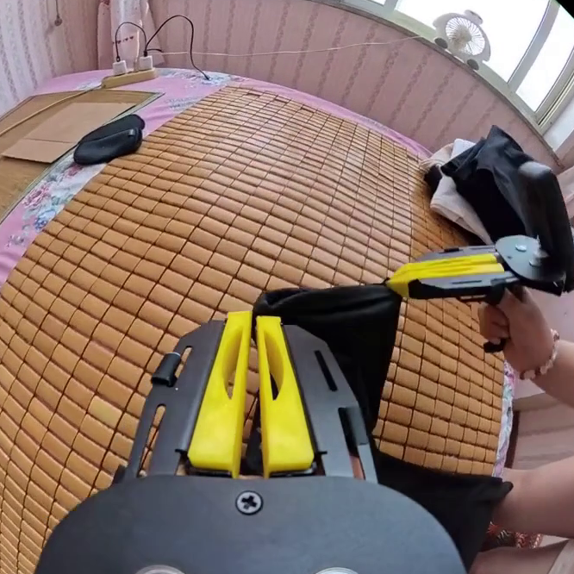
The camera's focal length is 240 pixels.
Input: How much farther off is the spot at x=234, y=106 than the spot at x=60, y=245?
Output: approximately 275 mm
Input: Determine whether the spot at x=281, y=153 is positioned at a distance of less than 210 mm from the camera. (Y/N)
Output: N
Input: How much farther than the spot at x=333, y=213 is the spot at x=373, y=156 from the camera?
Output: approximately 151 mm
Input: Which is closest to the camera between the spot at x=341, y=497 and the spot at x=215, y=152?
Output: the spot at x=341, y=497
